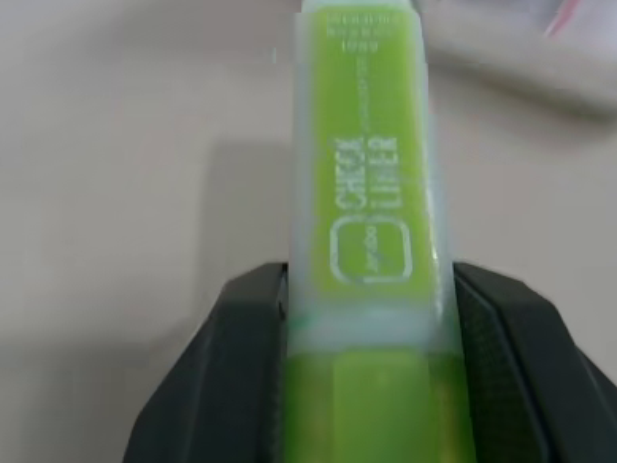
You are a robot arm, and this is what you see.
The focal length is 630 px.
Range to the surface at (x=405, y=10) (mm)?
119 mm
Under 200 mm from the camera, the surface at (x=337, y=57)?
yep
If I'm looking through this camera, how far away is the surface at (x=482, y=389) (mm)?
76 mm
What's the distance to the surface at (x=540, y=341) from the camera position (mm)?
71 mm
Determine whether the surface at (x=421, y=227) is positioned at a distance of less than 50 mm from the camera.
nope
